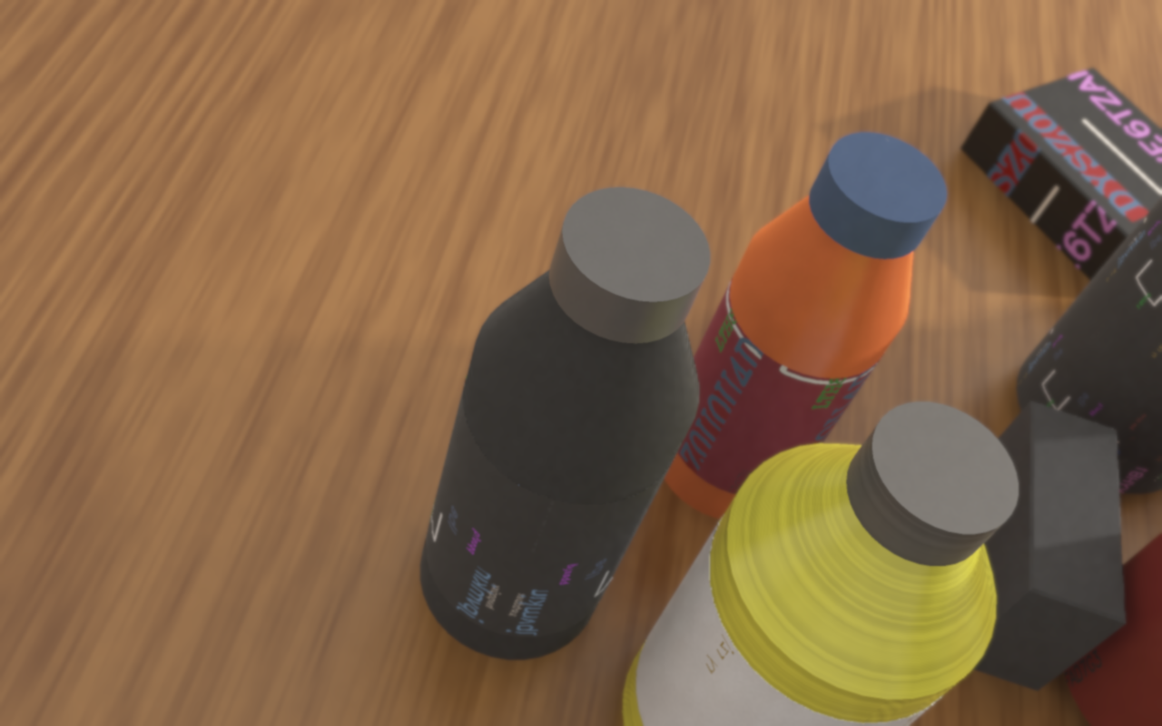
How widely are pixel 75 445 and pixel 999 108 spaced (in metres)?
0.36

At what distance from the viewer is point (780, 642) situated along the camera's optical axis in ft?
0.83

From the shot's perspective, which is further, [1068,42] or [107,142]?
[1068,42]

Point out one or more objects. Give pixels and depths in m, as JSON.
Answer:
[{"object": "bottle", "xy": [807, 315], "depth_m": 0.309}]

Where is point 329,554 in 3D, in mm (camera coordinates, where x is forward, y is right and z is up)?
(343, -70, -53)

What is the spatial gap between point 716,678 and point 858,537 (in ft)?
0.18

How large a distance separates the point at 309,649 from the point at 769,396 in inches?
5.47

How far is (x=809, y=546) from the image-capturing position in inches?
9.86

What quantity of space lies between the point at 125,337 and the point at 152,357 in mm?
11

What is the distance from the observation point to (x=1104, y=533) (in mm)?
347

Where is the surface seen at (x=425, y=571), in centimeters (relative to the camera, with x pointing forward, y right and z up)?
(33.7, -4.2, -5.7)

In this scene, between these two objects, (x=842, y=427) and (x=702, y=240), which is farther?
(x=842, y=427)

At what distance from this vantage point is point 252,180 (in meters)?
0.42

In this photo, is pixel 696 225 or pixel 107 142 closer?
pixel 696 225

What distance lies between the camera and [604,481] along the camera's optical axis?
265mm

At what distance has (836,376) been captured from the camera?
1.055 ft

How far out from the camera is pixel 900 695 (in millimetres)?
252

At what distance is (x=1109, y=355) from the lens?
38.5 centimetres
